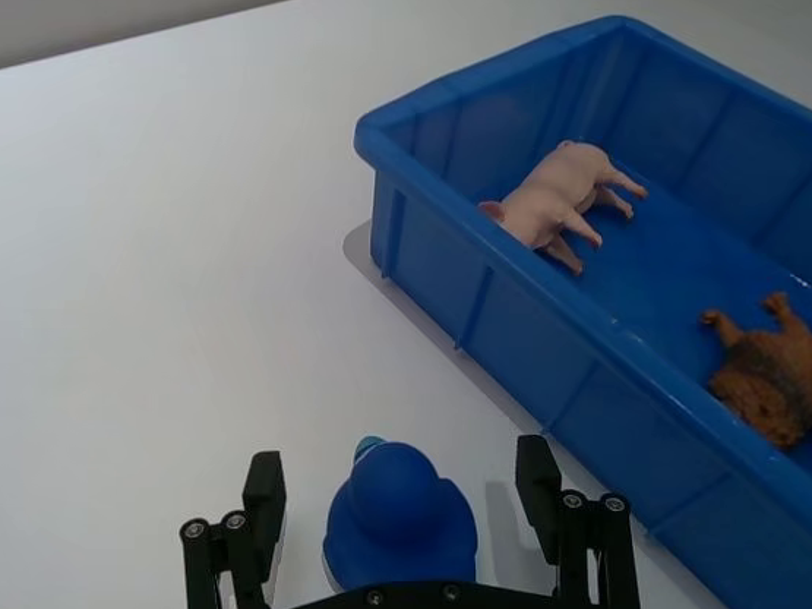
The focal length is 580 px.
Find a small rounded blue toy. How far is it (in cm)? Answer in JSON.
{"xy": [400, 524], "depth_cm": 15.1}
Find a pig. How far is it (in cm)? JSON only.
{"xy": [568, 182], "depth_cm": 26.0}
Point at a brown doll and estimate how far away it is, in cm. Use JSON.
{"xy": [776, 379], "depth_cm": 19.2}
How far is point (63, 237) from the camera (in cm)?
25.5
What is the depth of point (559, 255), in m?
0.261
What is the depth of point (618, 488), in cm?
19.3
